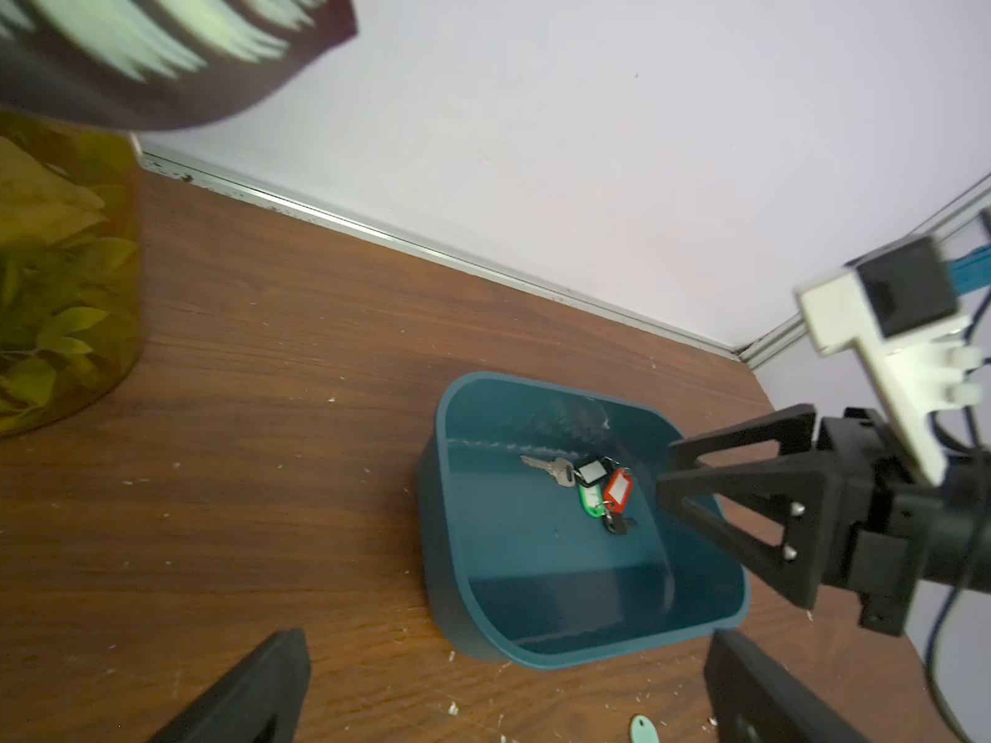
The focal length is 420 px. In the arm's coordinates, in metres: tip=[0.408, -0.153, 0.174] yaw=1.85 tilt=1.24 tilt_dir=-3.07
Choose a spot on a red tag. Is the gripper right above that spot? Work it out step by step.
Red tag: at (619, 486)
Spot straight below the gripper: (330, 715)
Error right in the picture ≈ 0.206 m
Error up in the picture ≈ 0.165 m
Picture right, in the arm's axes = (cos(yaw), sin(yaw)) = (cos(1.85), sin(1.85)) = (-0.276, 0.961)
Picture up, in the arm's axes = (-sin(yaw), cos(yaw)) = (-0.961, -0.276)
Move = error right × picture right + error up × picture up = 0.206 × (-0.276, 0.961) + 0.165 × (-0.961, -0.276) = (-0.215, 0.152) m
Target = tip + move = (0.408, -0.153) + (-0.215, 0.152) = (0.193, -0.001) m
Length of the move = √((-0.215)² + 0.152²) = 0.263 m
Lined up (within 0.02 m)? 0.263 ≥ 0.02, so no
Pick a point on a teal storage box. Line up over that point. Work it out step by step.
Teal storage box: at (544, 592)
Spot straight below the gripper: (330, 715)
Error right in the picture ≈ 0.129 m
Error up in the picture ≈ 0.072 m
Picture right, in the arm's axes = (cos(yaw), sin(yaw)) = (cos(1.85), sin(1.85)) = (-0.276, 0.961)
Picture up, in the arm's axes = (-sin(yaw), cos(yaw)) = (-0.961, -0.276)
Move = error right × picture right + error up × picture up = 0.129 × (-0.276, 0.961) + 0.072 × (-0.961, -0.276) = (-0.105, 0.104) m
Target = tip + move = (0.408, -0.153) + (-0.105, 0.104) = (0.303, -0.049) m
Length of the move = √((-0.105)² + 0.104²) = 0.148 m
Already lined up (within 0.02 m)? 0.148 ≥ 0.02, so no
